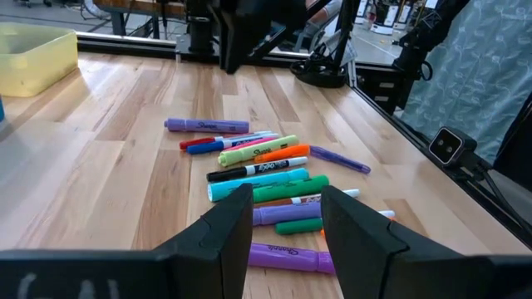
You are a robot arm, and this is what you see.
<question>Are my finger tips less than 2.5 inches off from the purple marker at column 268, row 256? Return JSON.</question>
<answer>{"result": false}</answer>
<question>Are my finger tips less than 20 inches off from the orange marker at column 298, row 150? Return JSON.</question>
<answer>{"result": true}</answer>
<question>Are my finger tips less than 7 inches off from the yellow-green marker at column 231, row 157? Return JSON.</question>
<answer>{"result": false}</answer>
